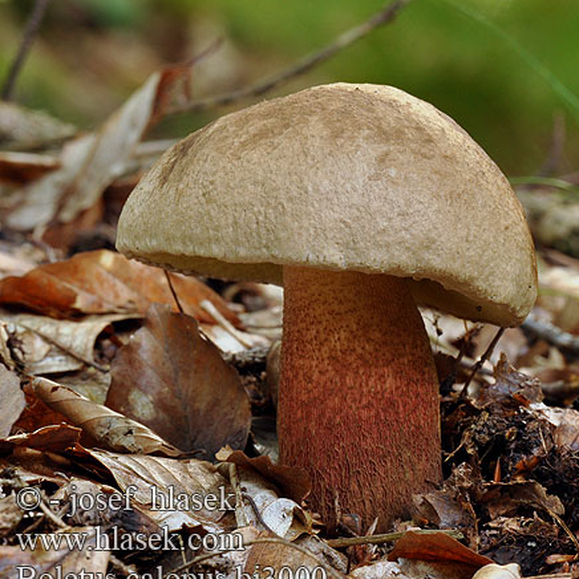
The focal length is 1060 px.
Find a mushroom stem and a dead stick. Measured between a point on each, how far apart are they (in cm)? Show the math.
Mushroom stem: at (357, 395), depth: about 27.7 cm
Dead stick: at (388, 537), depth: about 26.1 cm
Difference across the image: about 3.4 cm
Depth difference = 27.7 - 26.1 = 1.6 cm
Distance = sqrt(difference across the image^2 + depth difference^2) = sqrt(3.4^2 + 1.6^2) = 3.8 cm
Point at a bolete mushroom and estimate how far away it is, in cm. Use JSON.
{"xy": [344, 267], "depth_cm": 23.8}
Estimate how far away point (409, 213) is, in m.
0.24
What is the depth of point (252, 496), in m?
0.27
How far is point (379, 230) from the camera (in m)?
0.24
